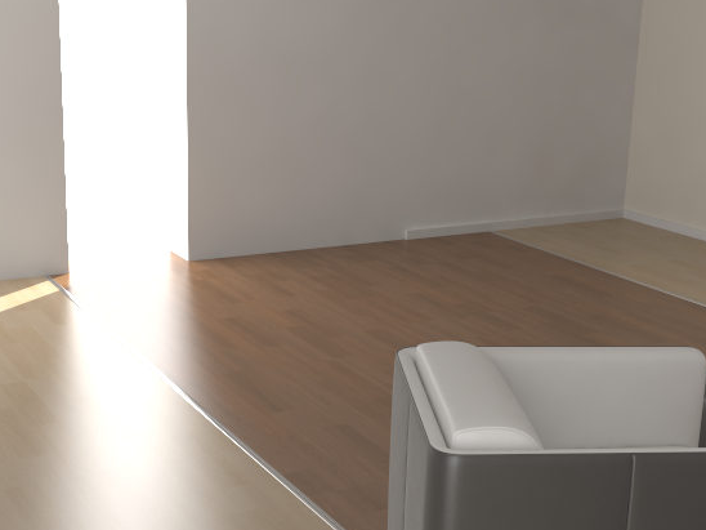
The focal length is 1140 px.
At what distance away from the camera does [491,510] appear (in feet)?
8.21

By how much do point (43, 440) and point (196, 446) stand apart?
554mm

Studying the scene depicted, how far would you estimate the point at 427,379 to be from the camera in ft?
9.54

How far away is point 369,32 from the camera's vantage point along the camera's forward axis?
6.98 m

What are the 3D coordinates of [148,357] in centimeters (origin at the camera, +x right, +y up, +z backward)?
(-90, -41, -505)

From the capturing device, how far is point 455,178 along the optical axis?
7546 mm

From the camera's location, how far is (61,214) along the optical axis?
6.30 meters

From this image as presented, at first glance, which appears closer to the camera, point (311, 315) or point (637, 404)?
point (637, 404)

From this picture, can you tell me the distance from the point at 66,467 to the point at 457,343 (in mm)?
1586

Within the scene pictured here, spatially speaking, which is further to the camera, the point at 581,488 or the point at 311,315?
the point at 311,315

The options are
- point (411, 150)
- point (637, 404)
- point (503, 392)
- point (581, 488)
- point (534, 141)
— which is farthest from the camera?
point (534, 141)

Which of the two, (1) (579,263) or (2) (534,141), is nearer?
(1) (579,263)

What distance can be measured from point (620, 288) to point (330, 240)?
6.05 feet

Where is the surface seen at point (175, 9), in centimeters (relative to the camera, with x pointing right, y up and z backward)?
(-100, 144, -651)

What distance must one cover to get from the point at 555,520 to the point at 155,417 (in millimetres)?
2217

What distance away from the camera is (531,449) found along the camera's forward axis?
2.54 metres

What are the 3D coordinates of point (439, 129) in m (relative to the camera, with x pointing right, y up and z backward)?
(0.56, 0.88, -7.40)

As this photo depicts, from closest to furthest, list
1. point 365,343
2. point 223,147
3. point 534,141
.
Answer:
point 365,343 < point 223,147 < point 534,141

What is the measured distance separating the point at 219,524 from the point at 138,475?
465mm

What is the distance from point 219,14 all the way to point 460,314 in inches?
86.9

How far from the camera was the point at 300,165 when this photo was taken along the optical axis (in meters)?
6.95

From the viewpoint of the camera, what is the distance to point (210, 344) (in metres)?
5.24

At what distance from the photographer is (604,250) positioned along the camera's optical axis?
7.30 m
